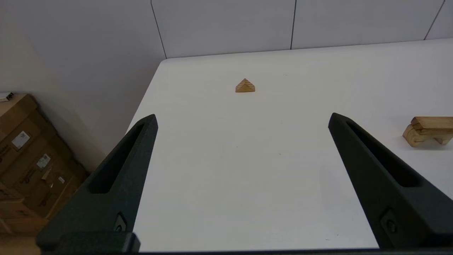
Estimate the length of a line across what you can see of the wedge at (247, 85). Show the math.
Real size ≈ 4.3 cm
Edges: (237, 85), (254, 85)
Size in pixels = 254 - 237 = 17 px
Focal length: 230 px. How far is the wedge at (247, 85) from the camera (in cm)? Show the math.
Distance from the camera = focal length * real size / size in pixels = 230 * 4.3 / 17 = 58.2 cm
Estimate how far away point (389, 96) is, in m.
0.51
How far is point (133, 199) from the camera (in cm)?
8.4
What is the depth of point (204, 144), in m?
0.44
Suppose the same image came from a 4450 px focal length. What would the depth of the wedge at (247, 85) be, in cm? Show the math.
Distance from the camera = focal length * real size / size in pixels = 4450 * 4.3 / 17 = 1125.6 cm
